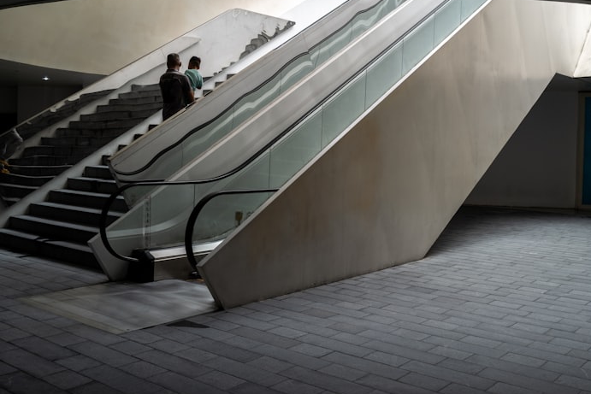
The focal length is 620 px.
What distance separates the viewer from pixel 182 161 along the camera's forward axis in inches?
311

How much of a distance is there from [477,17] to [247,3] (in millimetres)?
8371

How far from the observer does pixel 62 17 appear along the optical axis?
13.0 meters

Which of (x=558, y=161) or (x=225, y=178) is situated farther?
(x=558, y=161)

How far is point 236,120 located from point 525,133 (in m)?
9.27

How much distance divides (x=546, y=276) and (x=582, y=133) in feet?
27.9

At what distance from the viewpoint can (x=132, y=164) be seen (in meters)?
8.34

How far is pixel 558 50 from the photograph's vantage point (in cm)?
1144

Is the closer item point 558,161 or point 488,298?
point 488,298

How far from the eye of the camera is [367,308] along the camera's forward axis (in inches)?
229

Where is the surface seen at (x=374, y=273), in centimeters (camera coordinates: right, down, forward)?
(94, 90, 743)

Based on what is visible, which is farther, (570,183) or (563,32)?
(570,183)

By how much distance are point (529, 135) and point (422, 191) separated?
790 centimetres

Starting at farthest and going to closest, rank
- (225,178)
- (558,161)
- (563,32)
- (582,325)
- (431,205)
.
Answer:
(558,161) → (563,32) → (431,205) → (225,178) → (582,325)

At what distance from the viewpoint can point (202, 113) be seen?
9.35m

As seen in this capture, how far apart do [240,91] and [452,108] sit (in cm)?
339

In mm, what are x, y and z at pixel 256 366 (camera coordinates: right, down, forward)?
(-261, 1131, 4261)

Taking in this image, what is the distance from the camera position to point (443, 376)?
13.5ft

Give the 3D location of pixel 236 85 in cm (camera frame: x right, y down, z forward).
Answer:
(-93, -177, 986)

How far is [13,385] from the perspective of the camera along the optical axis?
3850 millimetres

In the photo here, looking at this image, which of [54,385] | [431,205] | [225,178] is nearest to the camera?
[54,385]

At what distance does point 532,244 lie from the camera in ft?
31.9

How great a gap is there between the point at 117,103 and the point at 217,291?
7357mm
